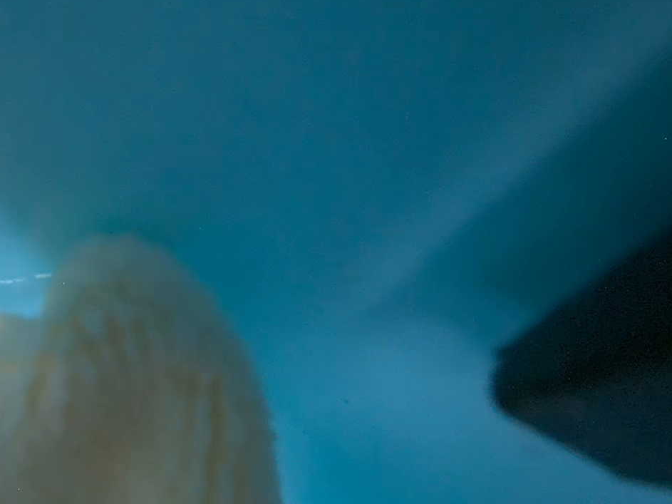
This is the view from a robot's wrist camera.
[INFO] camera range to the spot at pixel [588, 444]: 8cm
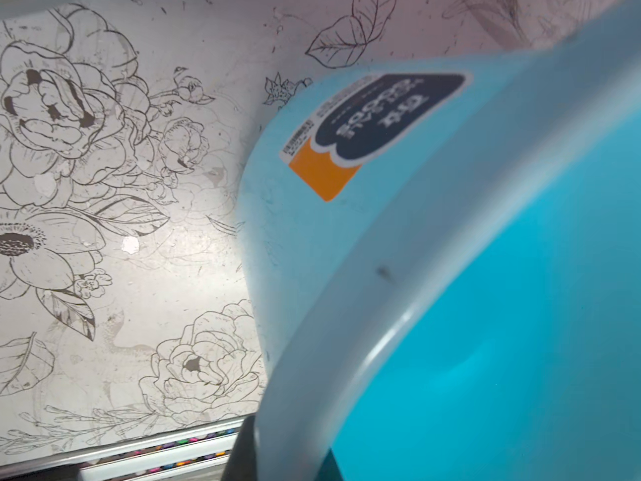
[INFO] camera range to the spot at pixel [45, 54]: 16cm
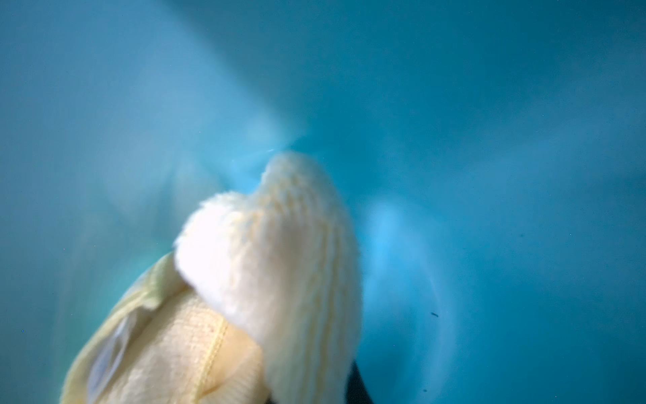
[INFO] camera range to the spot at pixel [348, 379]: 7cm
